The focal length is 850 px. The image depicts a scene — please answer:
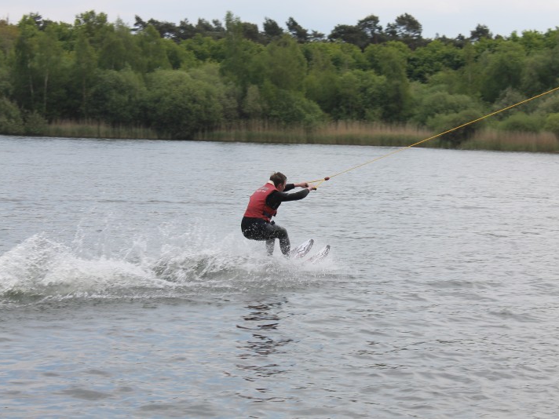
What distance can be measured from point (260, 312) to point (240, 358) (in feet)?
7.05

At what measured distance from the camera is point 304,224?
22.5 m

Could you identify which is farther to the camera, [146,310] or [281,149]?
[281,149]

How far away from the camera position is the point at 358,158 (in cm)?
5025

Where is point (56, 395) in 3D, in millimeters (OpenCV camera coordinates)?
(-2243, 1864, 8564)

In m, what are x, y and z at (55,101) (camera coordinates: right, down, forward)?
(-19.96, -9.61, 75.96)

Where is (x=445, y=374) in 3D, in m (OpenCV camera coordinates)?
(1.87, 1.87, 9.60)

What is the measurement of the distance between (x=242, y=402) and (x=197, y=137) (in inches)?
2551

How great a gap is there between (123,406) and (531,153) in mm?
53144

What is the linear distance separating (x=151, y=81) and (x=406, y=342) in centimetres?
7041

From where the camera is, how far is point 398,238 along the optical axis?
19.9 metres

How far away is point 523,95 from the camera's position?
77.2m

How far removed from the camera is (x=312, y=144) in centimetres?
6623

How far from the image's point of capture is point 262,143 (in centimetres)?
6801

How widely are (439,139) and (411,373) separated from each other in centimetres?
5749

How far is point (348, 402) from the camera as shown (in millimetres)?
8690

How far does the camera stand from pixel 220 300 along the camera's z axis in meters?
12.6

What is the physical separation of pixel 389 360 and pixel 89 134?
6250 cm

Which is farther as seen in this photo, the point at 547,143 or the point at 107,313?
the point at 547,143

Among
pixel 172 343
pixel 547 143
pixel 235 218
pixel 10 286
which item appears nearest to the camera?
pixel 172 343

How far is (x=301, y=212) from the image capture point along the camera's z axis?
2576 cm

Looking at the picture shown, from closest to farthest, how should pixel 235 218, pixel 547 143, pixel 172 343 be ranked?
pixel 172 343 < pixel 235 218 < pixel 547 143

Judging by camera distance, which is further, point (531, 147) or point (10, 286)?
point (531, 147)
